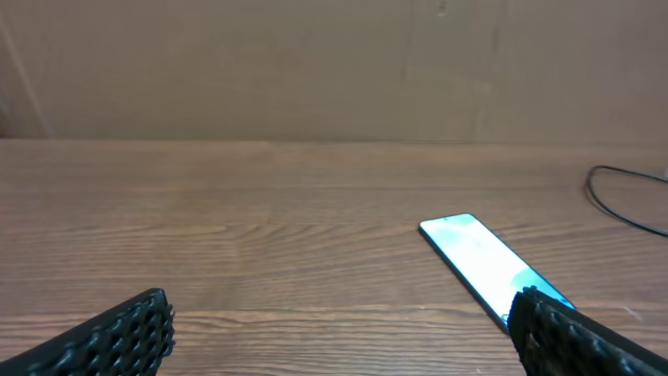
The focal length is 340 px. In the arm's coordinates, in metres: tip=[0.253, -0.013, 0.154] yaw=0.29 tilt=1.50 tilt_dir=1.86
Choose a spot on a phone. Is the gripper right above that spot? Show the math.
Phone: at (493, 271)
Spot straight below the gripper: below the picture
Offset right in the picture: about 0.165 m
Offset up in the picture: about 0.186 m
Picture right, in the arm's axes = (cos(yaw), sin(yaw)) = (cos(0.29), sin(0.29)) = (0.958, 0.286)
Picture up, in the arm's axes = (-sin(yaw), cos(yaw)) = (-0.286, 0.958)
Move = offset right * picture right + offset up * picture up = 0.165 * (0.958, 0.286) + 0.186 * (-0.286, 0.958) = (0.105, 0.225) m
Goal = tip + move = (0.253, -0.013) + (0.105, 0.225) = (0.358, 0.212) m
Length of the move = sqrt(0.105^2 + 0.225^2) = 0.248 m
Lined up (within 0.02 m)? 0.248 >= 0.02, so no
